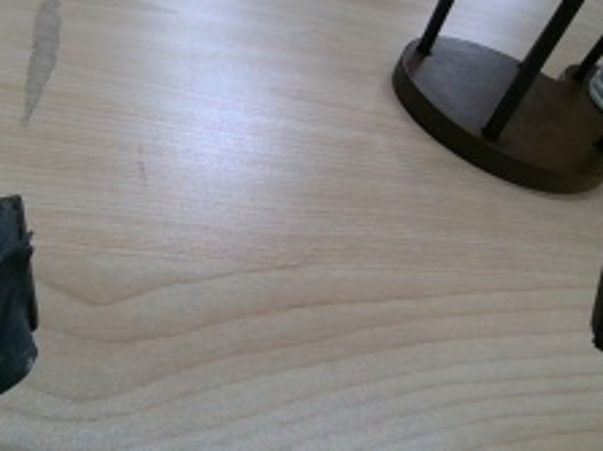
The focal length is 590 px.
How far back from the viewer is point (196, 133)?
197 millimetres

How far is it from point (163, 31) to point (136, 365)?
15.9cm

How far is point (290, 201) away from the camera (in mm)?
189

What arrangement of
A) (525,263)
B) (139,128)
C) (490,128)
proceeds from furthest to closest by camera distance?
(490,128), (525,263), (139,128)

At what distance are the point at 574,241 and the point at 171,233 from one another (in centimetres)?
15.7

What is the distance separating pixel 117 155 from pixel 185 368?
75mm

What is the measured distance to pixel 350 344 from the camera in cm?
15.6

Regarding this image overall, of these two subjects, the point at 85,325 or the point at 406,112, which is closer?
the point at 85,325

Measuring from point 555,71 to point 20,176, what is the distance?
1.052ft

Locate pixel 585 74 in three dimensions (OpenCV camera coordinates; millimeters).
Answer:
(154, -83, 329)

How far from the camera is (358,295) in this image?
17.0cm

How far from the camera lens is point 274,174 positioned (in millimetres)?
196

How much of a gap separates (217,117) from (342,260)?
0.072m

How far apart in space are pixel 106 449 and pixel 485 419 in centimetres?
9.4

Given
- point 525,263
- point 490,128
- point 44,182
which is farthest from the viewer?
point 490,128

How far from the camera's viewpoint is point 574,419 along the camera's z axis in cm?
16.6

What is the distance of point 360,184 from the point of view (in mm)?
209

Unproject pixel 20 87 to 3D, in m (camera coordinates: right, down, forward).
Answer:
(-0.092, -0.045, 0.182)

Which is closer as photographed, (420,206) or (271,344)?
(271,344)

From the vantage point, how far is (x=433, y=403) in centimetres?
15.2

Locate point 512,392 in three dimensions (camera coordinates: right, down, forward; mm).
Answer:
(56, 45, 164)

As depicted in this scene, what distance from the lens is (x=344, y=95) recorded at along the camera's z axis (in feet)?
0.826

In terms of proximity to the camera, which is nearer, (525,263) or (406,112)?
(525,263)
